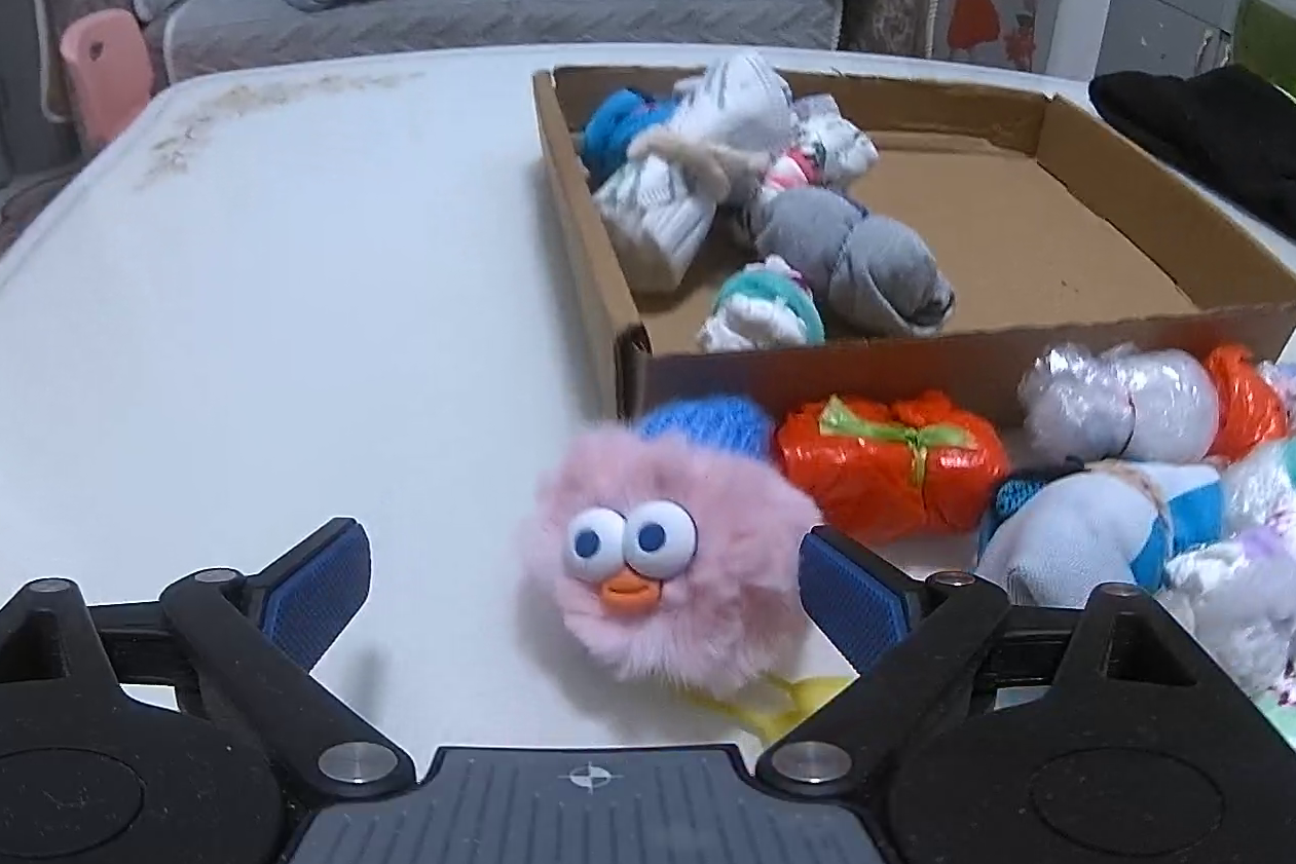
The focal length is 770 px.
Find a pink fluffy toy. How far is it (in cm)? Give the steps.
Pixel: (662, 541)
Edges: (562, 616), (796, 490)
Apparent size = sqrt((796 - 562)^2 + (616 - 490)^2) = 266 px
Physical size ≈ 5.6 cm
Distance from the camera = focal length * physical size / apparent size = 770 * 5.6 / 266 = 16.2 cm
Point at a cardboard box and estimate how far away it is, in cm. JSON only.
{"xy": [1062, 235], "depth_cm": 34.5}
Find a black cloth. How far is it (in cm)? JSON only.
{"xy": [1227, 128], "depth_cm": 41.8}
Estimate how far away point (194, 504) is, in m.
0.208
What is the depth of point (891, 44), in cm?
129.2
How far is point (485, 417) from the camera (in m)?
0.242
